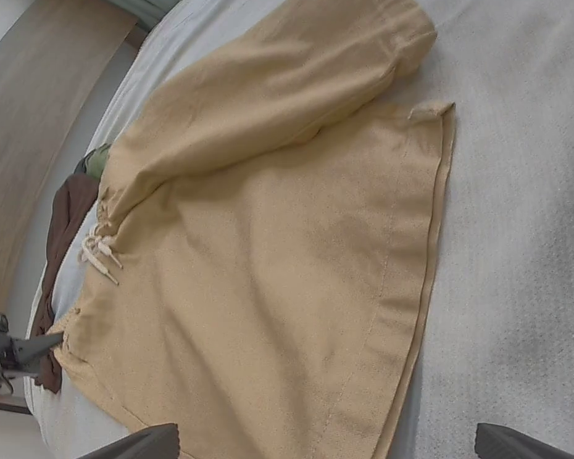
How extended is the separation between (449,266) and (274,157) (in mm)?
140

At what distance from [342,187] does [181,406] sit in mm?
185

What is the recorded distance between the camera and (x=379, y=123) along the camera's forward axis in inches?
6.69

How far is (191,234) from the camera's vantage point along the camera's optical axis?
0.259 m

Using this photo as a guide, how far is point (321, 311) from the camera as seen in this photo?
6.00 inches

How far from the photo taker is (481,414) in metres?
0.088

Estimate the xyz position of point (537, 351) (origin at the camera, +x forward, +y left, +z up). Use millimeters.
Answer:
(83, -84, -40)

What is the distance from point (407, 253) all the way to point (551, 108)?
0.303 ft

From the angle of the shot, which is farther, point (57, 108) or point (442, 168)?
point (57, 108)

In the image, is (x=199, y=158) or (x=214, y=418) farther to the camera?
(x=199, y=158)

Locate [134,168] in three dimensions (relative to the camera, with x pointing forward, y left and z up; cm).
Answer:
(37.8, 18.7, 7.6)

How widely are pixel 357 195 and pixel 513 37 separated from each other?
0.122m

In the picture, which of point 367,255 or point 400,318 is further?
point 367,255

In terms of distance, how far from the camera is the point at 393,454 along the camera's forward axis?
102 mm

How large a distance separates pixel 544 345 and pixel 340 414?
0.274 ft

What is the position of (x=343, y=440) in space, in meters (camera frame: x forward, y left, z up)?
(0.109, -0.021, -0.083)

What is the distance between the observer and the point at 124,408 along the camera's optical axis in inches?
10.31

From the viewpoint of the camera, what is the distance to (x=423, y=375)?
0.109 meters

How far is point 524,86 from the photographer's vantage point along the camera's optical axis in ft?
0.392

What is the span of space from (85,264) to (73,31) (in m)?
1.094

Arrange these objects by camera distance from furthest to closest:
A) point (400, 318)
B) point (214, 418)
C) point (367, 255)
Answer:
point (214, 418), point (367, 255), point (400, 318)

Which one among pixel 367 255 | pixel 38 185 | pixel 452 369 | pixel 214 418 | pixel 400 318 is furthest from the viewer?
pixel 38 185

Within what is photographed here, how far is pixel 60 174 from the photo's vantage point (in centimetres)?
93.5
